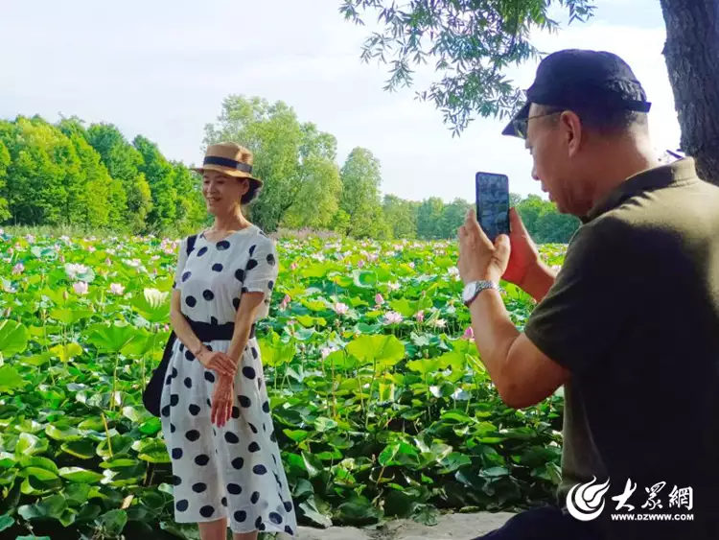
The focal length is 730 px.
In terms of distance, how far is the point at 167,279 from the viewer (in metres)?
5.68

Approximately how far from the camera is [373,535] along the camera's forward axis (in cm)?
264

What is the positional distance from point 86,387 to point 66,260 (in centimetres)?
513

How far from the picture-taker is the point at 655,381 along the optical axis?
3.43 ft

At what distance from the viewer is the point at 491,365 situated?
1.19m

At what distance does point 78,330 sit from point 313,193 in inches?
1596

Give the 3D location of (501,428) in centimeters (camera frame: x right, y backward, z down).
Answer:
(70, -362, 78)

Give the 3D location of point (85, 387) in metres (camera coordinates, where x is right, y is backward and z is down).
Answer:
(-1.37, -3.67, 0.59)

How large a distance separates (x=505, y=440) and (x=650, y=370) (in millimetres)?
2524

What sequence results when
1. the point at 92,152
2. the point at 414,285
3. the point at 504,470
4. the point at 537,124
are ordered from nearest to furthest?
the point at 537,124 → the point at 504,470 → the point at 414,285 → the point at 92,152

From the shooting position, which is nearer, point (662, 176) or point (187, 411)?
point (662, 176)

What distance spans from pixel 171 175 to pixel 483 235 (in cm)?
6519

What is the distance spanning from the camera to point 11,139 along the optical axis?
175ft

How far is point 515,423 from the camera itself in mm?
3658

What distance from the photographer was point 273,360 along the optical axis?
3281 millimetres

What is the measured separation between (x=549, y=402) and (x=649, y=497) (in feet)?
9.17

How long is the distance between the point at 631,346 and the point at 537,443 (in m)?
2.55

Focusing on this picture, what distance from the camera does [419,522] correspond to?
2.77 meters

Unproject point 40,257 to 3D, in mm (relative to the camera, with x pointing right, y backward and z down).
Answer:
(-3677, -8477, -144)

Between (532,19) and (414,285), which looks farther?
(414,285)

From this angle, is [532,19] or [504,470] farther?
[532,19]

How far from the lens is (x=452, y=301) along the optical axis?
5984mm

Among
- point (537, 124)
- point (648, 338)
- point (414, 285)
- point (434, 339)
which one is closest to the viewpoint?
point (648, 338)
